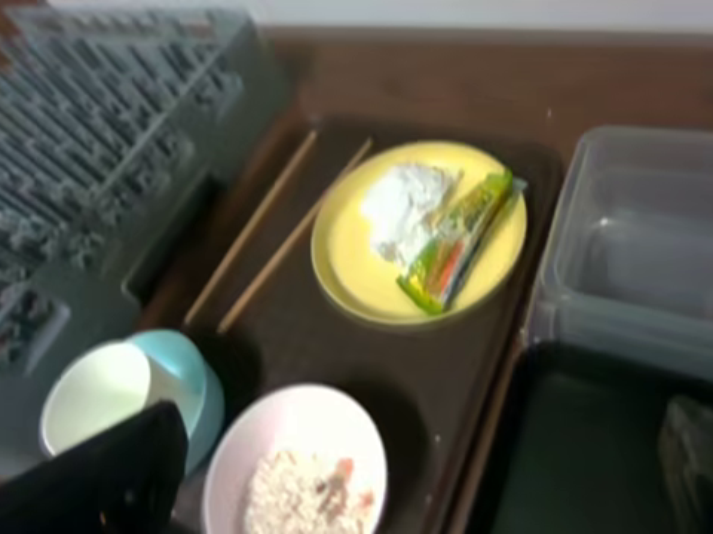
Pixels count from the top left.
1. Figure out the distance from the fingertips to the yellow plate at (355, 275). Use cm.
32.7 cm.
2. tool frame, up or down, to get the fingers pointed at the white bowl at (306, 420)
Down.
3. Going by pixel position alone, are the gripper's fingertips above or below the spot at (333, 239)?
Below.
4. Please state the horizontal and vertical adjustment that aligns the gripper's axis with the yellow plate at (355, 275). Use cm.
Left by 5.2 cm, then down by 11.0 cm.
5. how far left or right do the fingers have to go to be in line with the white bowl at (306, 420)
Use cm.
Left by 7.5 cm.
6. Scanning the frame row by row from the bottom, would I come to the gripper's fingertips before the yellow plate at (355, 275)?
Yes.
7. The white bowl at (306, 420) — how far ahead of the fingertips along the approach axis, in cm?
18.8 cm.
